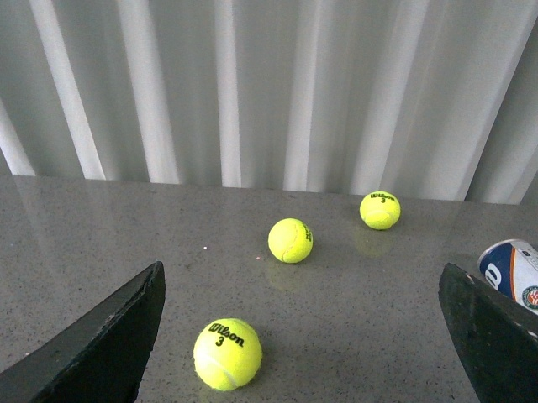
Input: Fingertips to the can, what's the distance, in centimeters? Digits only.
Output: 44.5
